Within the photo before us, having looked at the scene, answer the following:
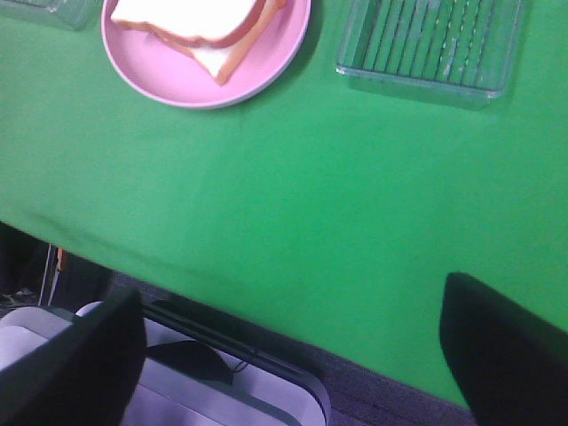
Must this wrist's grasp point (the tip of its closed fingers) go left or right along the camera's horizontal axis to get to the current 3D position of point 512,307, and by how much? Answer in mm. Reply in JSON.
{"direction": "right", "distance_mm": 45}

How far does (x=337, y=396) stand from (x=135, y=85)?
796mm

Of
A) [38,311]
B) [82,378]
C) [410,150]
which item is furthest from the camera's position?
[38,311]

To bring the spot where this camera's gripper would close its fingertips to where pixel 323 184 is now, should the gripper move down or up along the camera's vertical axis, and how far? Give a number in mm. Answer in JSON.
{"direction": "up", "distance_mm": 51}

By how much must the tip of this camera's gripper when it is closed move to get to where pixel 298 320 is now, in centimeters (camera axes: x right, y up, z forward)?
(0.7, -6.6, 26.2)

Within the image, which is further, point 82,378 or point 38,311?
point 38,311

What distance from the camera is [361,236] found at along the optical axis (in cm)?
38.1

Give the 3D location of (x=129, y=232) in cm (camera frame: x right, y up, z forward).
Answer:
(-14.7, -3.3, 42.3)

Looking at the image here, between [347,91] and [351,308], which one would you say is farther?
[347,91]

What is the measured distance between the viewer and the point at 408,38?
1.332 feet

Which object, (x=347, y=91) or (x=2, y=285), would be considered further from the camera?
(x=2, y=285)

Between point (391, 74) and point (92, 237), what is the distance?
31.3 centimetres

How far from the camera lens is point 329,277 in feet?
1.245

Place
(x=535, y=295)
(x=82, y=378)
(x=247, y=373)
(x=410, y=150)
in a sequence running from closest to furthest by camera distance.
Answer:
(x=82, y=378) < (x=535, y=295) < (x=410, y=150) < (x=247, y=373)

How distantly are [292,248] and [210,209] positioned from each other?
8.5 centimetres

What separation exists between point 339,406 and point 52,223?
2.453 feet

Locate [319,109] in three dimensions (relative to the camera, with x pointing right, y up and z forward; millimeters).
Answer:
(32, 81, 410)

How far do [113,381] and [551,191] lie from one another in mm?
365

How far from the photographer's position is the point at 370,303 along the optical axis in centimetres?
36.9

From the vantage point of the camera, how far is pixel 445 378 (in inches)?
13.68

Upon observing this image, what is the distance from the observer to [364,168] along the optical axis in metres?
0.392

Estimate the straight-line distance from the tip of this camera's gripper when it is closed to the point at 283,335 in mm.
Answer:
273

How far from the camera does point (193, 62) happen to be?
438mm

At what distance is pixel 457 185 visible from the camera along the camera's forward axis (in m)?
0.374

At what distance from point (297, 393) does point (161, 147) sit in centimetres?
51.2

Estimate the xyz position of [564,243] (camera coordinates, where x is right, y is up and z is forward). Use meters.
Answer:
(0.219, -0.036, 0.350)

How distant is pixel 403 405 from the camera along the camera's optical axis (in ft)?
3.053
